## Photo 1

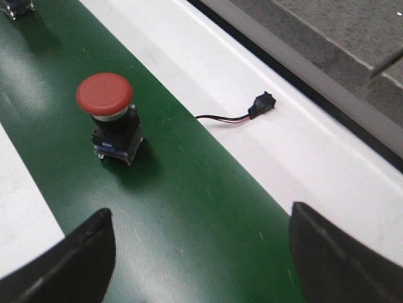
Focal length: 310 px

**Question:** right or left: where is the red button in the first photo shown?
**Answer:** left

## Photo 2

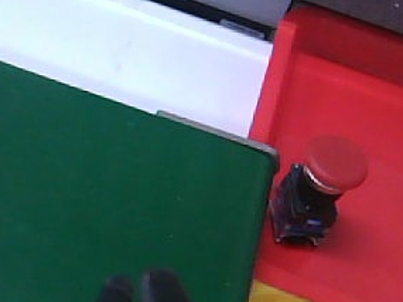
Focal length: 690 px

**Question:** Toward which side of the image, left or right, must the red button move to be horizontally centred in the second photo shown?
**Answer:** left

